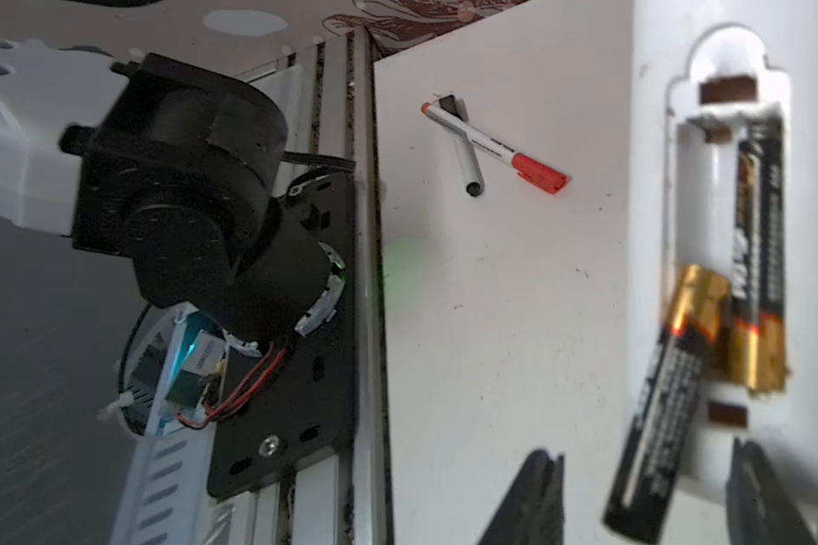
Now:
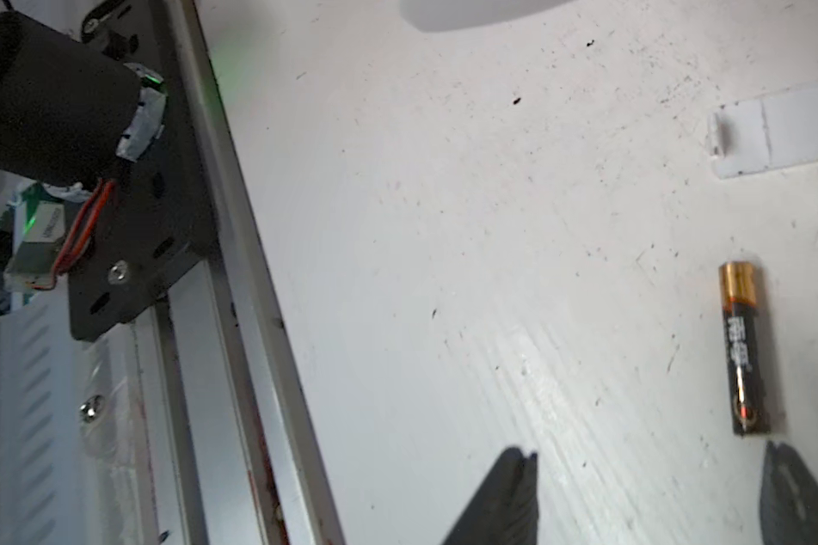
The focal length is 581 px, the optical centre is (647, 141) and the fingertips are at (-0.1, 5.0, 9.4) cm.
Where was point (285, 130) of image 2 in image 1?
[435, 355]
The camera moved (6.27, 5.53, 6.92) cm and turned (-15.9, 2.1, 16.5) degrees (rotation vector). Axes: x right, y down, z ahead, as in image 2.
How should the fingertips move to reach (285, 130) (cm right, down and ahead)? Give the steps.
Match in image 1: (435, 355)
Lens distortion: small
With the camera's turn undone = (435, 355) rotated by (15.9, -2.1, -16.5) degrees = (470, 238)
Parallax in x = 470 − 285 = 185 px
Pixels from centre = 470 − 647 = -177 px
Depth = (focal length × move right − pixels from centre × move ahead) / parallax = (581 × 6.27 − (-177) × 6.92) / 185 = (3642.87 − (-1224.84)) / 185 = 4867.71 / 185 = 26.3 cm
Right of the camera = (x − centre x) × depth / focal length = (285 − 647) × 26.3 / 581 = -16.4 cm
Down from the camera = (y − centre y) × depth / focal length = (130 − 141) × 26.3 / 581 = -0.5 cm
From the fingertips = (right, down, depth) − fingertips = (-16.4, -0.5, 26.3) − (-0.1, 5.0, 9.4) = (-16.3, -5.5, 16.9) cm
Would the fingertips close on that exact spot? no
